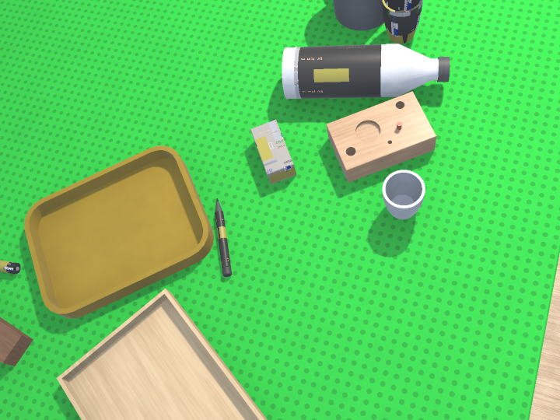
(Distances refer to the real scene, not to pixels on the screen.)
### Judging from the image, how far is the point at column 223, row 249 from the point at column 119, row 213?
15 cm.

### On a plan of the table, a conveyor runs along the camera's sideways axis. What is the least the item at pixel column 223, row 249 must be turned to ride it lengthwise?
81 degrees.

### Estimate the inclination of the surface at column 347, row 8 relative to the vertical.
0 degrees.

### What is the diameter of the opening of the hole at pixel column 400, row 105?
1 cm.

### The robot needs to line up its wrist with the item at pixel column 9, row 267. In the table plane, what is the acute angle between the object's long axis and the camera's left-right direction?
11 degrees.

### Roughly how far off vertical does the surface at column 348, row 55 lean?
88 degrees.

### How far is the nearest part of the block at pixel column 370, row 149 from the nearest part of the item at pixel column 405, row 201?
3 cm.

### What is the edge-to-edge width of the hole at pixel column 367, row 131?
3 cm.

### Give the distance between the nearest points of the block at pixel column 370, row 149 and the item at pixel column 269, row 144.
5 cm.

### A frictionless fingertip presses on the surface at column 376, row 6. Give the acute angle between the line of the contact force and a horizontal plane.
0 degrees.

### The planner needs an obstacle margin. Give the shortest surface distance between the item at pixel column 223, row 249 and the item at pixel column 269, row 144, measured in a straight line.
7 cm.

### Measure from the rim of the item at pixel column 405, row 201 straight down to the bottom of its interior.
5 cm.

